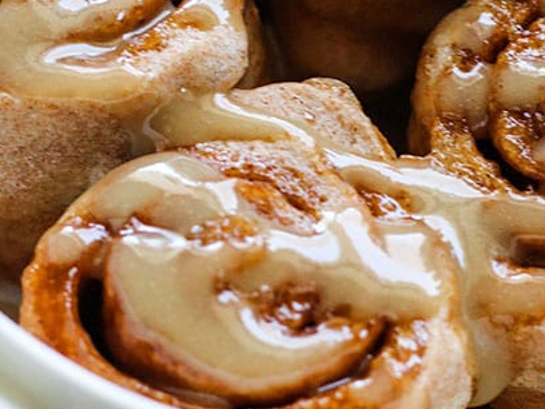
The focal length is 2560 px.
### From the camera, how far is the glazed cinnamon roll @ (68, 15)?
Estimated at 10.8 inches.

### If you stretched a string from the glazed cinnamon roll @ (68, 15) straight to the spiral pastry center @ (246, 278), how long would it be?
I get 1.5 inches.

### In three-dimensional space, how far apart are point (144, 250) and point (123, 298)?
That's roughly 0.2 inches.

### how far away is the spiral pastry center @ (246, 278) from the camera in this shot
It's roughly 10.1 inches from the lens.

